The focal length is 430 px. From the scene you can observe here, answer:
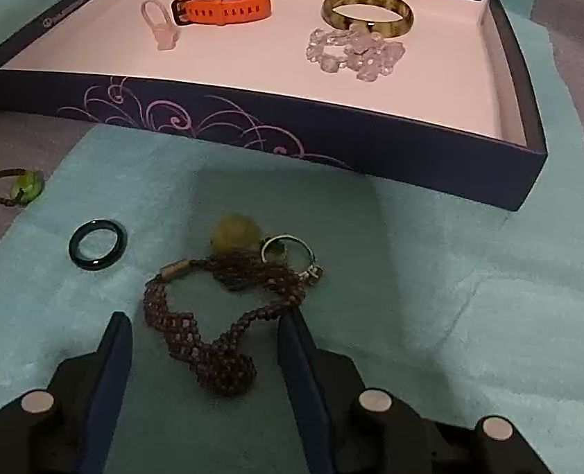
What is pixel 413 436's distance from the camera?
71 mm

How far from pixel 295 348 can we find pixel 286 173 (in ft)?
0.283

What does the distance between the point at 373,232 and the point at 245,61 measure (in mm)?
130

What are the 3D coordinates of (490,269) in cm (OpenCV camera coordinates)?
(7.3, 1.2, 14.3)

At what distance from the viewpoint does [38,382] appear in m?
0.114

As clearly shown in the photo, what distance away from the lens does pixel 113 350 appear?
0.309 ft

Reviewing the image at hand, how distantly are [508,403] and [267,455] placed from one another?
2.97 inches

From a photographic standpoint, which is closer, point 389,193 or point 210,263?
point 210,263

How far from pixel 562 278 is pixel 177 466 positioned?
14.8 centimetres

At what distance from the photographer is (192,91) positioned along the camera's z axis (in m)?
0.160

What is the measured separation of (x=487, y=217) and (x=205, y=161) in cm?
11.9

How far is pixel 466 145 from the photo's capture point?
14.3cm

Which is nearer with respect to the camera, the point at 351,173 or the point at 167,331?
the point at 167,331

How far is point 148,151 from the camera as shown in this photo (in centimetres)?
18.0

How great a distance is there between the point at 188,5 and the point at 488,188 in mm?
213

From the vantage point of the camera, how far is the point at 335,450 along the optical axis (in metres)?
0.072

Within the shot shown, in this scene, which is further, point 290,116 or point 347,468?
point 290,116

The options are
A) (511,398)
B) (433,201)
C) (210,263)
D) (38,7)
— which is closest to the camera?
(511,398)

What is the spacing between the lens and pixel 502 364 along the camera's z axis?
0.122 metres

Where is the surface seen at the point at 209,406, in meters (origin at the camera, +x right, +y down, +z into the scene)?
(-0.022, 0.049, 0.115)

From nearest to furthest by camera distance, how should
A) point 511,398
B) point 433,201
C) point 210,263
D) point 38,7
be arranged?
point 511,398
point 210,263
point 433,201
point 38,7

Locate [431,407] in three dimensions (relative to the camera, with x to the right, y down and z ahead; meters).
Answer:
(0.043, 0.050, 0.115)

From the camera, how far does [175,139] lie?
184mm
